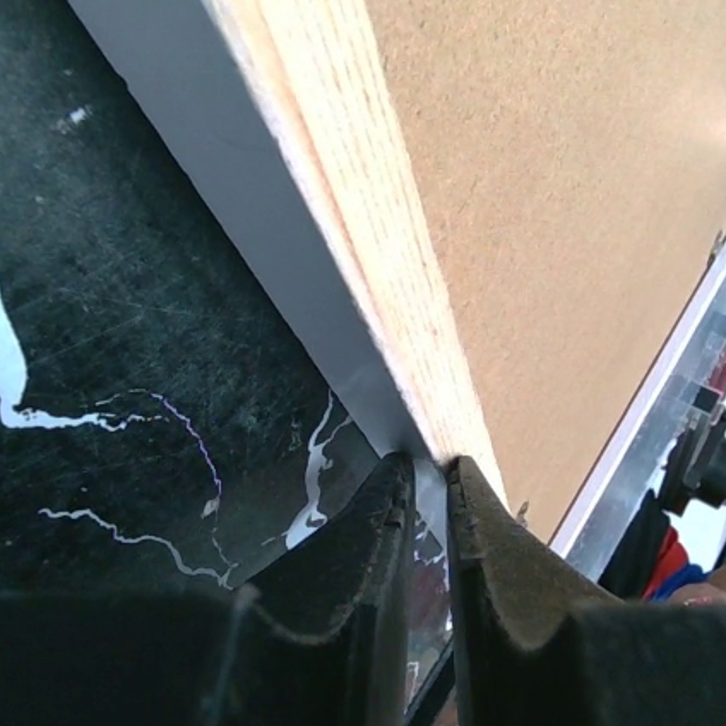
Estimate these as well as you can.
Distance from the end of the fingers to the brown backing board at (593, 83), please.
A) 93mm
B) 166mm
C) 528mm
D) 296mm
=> A
